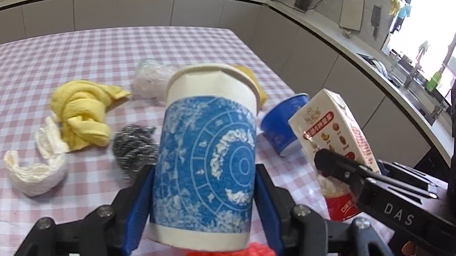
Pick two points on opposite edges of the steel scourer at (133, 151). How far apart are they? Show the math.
Physical span ≈ 4.6 cm
Endpoints: (115, 161), (155, 141)
Span in the image = √((155 − 115)² + (161 − 141)²) = 45 px
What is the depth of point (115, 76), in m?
0.357
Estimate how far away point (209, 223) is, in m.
0.079
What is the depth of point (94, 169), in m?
0.221
